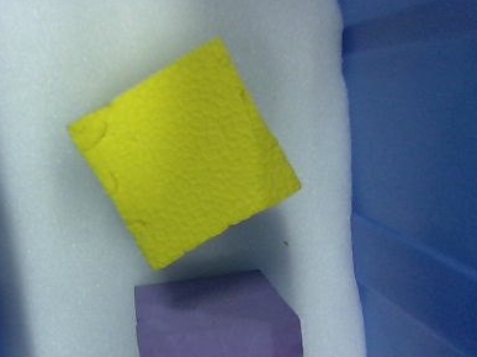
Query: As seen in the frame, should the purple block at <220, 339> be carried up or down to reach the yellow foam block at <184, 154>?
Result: up
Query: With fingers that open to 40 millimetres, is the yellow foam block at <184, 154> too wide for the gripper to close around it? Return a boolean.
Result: true
